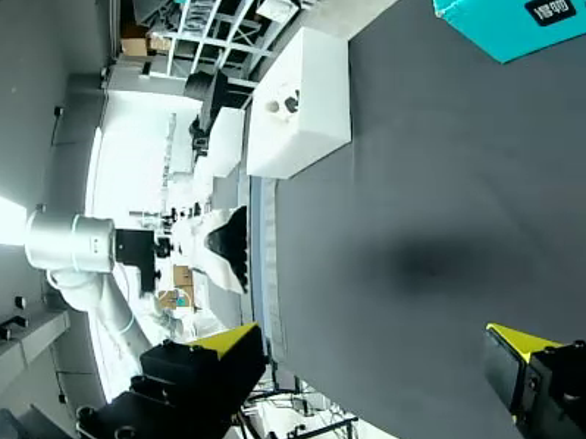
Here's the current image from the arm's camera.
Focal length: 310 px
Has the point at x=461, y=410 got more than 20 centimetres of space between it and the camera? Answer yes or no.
yes

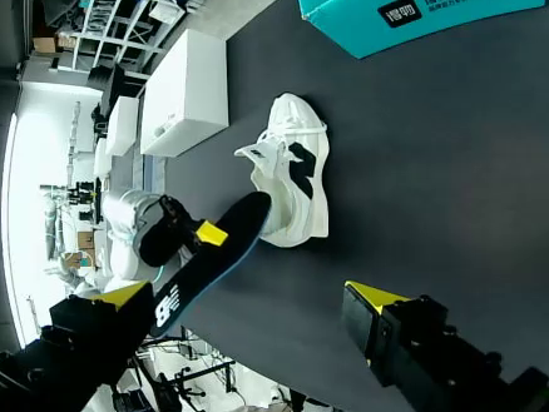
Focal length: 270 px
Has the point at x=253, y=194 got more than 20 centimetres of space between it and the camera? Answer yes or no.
yes

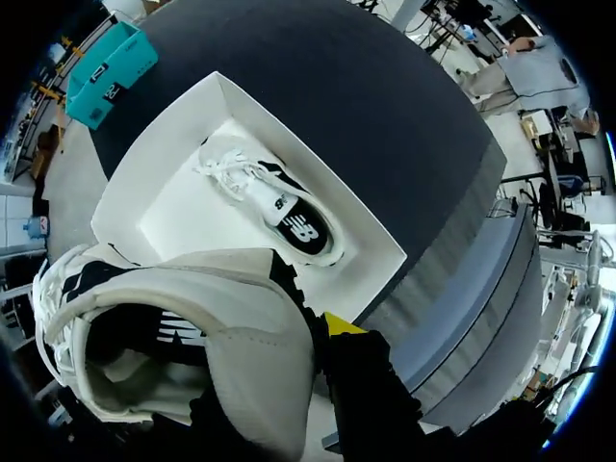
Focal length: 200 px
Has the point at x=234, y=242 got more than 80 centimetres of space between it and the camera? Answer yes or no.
no

